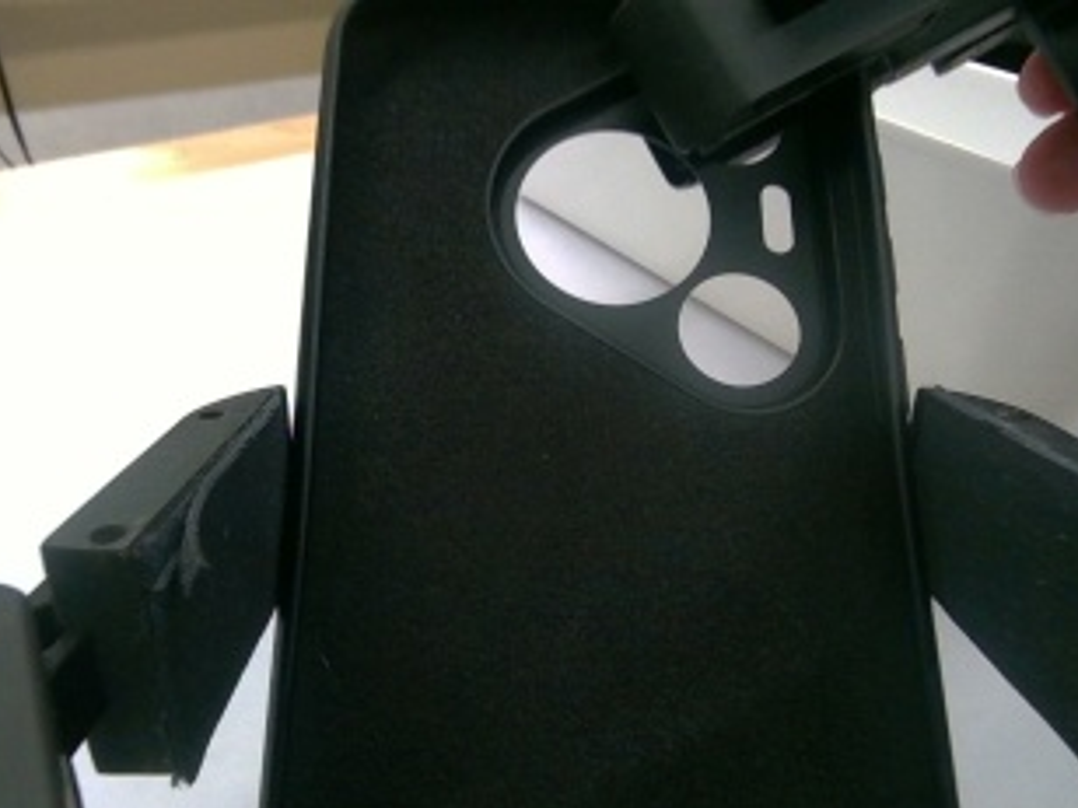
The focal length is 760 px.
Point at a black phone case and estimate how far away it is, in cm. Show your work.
Position in the image: (607, 652)
Edges: (298, 417), (903, 420)
Span in pixels = √((903 − 298)² + (420 − 417)²) = 605 px
Actual span ≈ 7.2 cm
Depth = focal length × actual span ÷ span in pixels = 760 × 7.2 ÷ 605 = 9.0 cm
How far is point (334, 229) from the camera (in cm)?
9.6
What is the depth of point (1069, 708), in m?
0.070
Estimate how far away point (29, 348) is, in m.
0.261
